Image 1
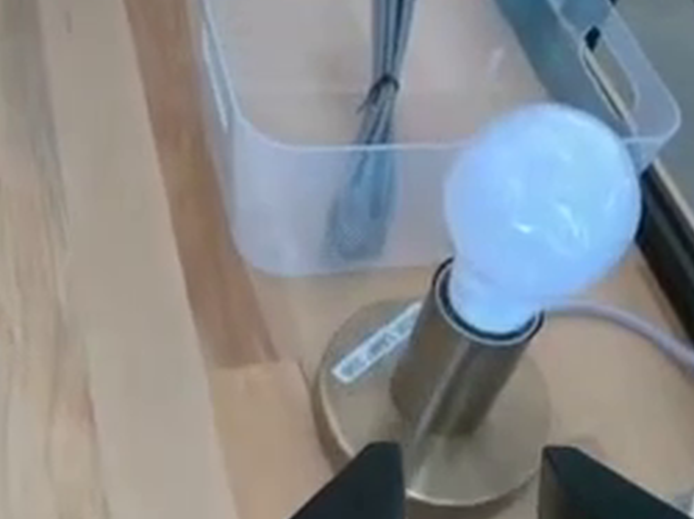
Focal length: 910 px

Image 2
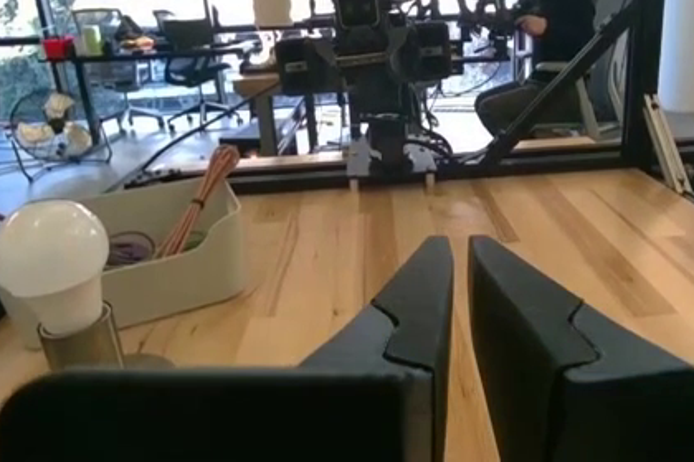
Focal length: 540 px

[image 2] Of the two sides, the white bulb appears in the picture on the left.
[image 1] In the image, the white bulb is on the right.
